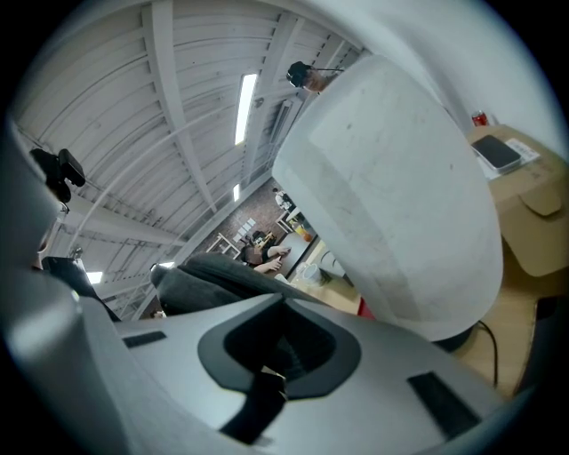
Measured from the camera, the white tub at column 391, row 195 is 5.1 centimeters away.
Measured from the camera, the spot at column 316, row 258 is 62.6 centimeters away.
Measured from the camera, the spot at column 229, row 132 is 243.3 centimeters away.
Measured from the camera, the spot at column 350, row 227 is 7.7 centimeters away.
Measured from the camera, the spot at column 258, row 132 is 274.6 centimeters away.
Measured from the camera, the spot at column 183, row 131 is 134.2 centimeters away.
